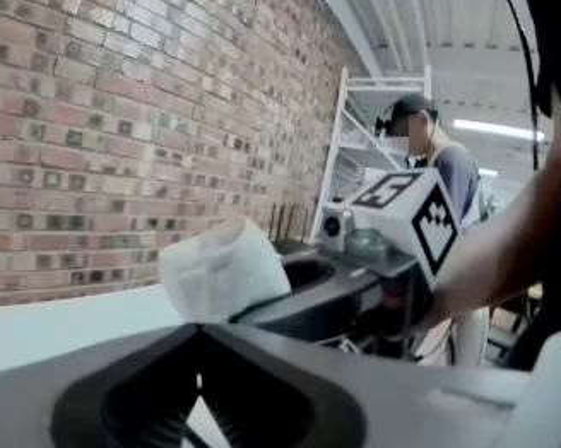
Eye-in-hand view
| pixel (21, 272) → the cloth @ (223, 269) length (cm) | 72.2 |
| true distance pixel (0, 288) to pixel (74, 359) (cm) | 75.2 |
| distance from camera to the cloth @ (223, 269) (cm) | 14.1 |
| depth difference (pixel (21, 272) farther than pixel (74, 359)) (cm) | 39.5 |
